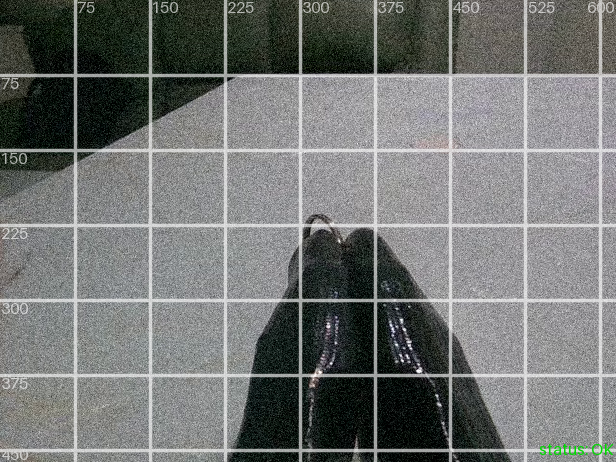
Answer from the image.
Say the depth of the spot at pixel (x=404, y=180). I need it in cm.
33.3 cm
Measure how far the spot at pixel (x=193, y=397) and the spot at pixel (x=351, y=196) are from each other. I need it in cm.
19.6 cm
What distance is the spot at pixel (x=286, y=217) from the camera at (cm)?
28.7 cm
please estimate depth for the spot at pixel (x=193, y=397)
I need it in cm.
16.1 cm
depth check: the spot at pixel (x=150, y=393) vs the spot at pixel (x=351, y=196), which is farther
the spot at pixel (x=351, y=196)
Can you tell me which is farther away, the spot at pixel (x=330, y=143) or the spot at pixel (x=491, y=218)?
the spot at pixel (x=330, y=143)
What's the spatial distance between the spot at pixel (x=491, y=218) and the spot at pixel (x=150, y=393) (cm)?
23.4 cm
